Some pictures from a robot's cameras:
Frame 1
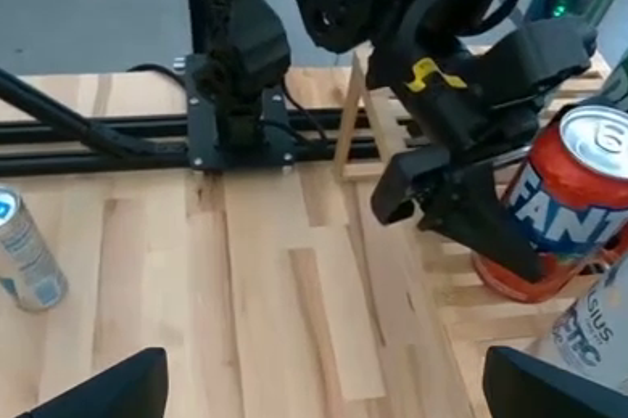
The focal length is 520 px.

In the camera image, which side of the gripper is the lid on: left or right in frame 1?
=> right
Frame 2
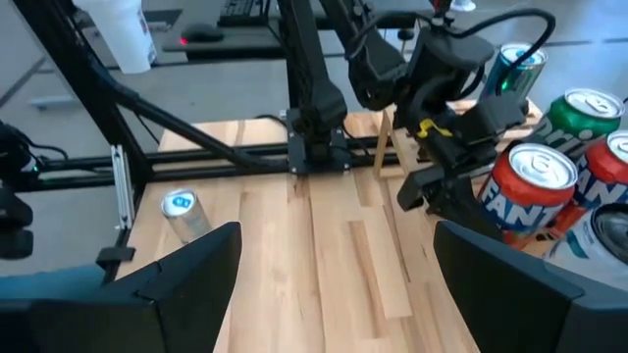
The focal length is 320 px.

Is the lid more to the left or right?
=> right
